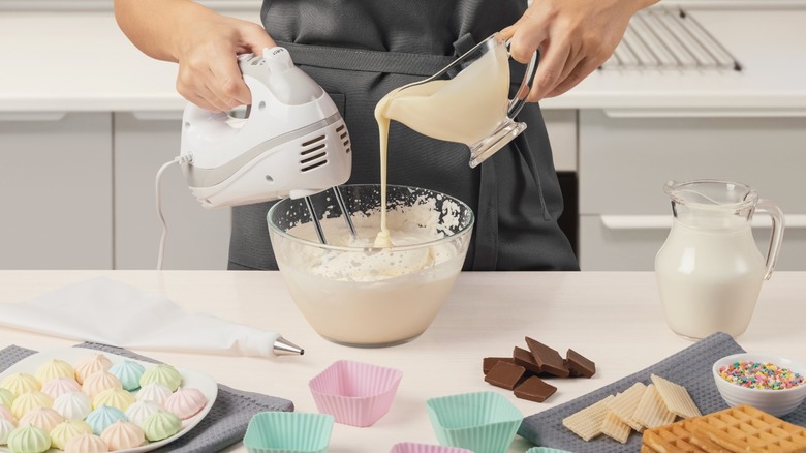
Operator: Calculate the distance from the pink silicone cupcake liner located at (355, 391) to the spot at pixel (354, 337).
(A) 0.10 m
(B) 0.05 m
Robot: (A)
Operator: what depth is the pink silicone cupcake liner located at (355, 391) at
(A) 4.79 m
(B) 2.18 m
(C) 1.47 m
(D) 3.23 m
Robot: (C)
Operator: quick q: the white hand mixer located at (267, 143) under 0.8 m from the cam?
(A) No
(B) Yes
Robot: (A)
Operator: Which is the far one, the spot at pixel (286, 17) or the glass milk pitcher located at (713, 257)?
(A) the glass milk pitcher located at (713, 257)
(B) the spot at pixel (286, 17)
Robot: (B)
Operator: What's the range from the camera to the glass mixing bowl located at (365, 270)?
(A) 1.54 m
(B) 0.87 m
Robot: (A)
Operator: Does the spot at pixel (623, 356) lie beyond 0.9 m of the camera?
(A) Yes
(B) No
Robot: (A)
